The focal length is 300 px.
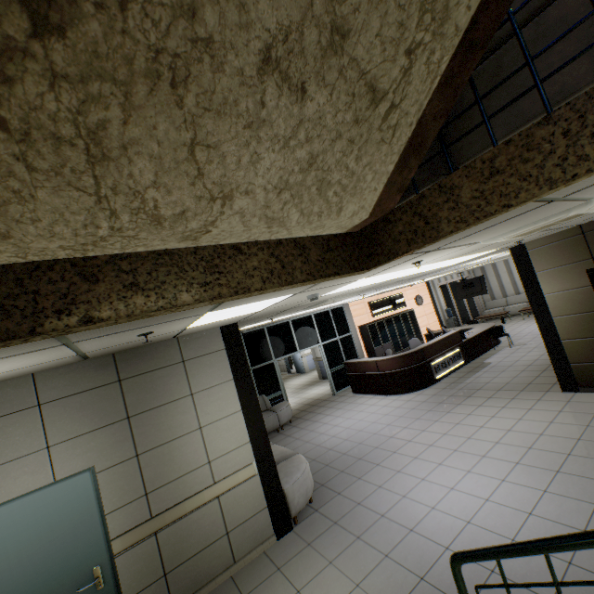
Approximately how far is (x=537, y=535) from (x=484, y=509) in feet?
2.11

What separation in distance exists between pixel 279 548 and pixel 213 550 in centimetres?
92

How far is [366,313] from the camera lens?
1333 centimetres

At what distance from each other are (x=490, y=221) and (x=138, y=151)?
230 centimetres

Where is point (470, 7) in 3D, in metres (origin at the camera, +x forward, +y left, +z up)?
(1.25, -0.73, 1.22)

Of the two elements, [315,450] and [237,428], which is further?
[315,450]

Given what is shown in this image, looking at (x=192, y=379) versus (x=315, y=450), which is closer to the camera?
(x=192, y=379)

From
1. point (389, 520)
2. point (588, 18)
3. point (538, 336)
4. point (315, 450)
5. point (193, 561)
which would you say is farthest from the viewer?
point (538, 336)

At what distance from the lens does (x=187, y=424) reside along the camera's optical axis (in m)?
4.17

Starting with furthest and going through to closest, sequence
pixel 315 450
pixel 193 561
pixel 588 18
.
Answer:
pixel 315 450
pixel 193 561
pixel 588 18

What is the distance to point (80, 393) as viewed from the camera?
144 inches

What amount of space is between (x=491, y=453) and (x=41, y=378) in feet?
21.8

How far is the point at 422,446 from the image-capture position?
5.82m

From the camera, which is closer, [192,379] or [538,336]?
[192,379]

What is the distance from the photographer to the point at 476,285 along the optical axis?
13516 millimetres

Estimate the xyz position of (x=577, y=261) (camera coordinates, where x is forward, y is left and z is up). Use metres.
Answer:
(5.80, -5.48, 0.70)

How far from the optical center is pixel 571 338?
6102 mm

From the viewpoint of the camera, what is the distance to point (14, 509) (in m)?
3.04

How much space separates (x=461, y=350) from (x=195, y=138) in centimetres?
1152

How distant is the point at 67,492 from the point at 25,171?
3.83 meters

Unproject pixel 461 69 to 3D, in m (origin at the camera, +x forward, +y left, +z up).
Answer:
(1.47, -0.81, 1.13)

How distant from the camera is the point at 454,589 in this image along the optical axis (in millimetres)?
2963

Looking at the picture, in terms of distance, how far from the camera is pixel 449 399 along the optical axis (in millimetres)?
7766
